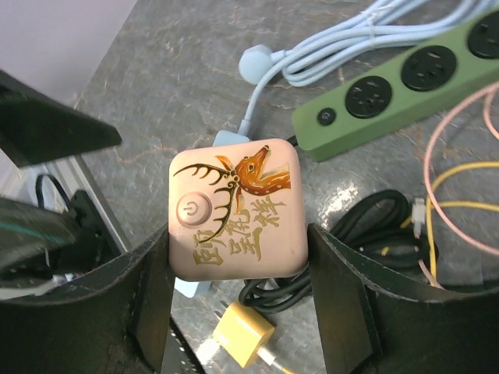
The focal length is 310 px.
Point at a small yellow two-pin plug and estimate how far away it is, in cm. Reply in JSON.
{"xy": [243, 333], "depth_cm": 27.1}
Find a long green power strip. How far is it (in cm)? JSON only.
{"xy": [405, 93], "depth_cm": 22.9}
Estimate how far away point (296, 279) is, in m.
0.265
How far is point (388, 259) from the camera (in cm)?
22.1
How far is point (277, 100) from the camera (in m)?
0.320
